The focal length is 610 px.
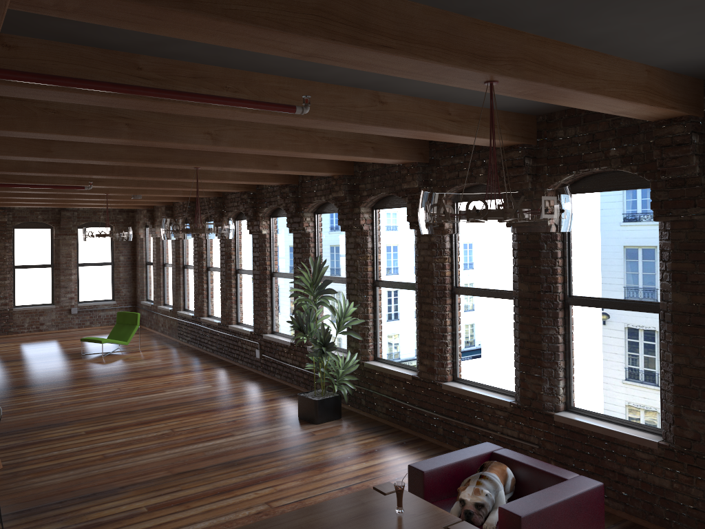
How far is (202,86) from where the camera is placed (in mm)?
3770

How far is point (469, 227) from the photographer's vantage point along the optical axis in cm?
294

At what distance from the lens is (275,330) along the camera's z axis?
1032 centimetres

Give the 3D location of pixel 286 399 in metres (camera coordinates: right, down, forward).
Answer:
(-0.94, 2.34, 8.76)

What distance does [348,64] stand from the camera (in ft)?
9.51

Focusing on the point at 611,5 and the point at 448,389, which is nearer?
the point at 611,5

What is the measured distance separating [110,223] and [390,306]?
36.9 ft

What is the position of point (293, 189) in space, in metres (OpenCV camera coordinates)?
(-0.88, -0.70, 9.16)

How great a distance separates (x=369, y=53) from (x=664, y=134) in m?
2.77

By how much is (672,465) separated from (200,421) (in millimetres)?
5409

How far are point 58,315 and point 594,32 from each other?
15.6 m

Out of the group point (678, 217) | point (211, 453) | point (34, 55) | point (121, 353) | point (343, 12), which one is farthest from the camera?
point (121, 353)

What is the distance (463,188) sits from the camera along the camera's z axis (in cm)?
296

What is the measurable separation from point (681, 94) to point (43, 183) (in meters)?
7.91

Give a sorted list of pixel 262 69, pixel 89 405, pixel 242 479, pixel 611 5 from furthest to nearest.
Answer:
pixel 89 405
pixel 242 479
pixel 262 69
pixel 611 5

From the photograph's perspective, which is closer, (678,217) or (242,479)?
(678,217)

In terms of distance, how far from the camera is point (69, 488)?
5697mm

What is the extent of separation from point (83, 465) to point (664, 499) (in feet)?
17.8

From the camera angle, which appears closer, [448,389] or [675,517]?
[675,517]

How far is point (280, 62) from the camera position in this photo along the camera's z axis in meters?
3.76

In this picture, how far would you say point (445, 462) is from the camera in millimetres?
4597

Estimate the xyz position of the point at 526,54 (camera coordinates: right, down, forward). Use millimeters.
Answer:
(933, -974, 3274)

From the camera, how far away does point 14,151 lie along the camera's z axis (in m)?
5.77
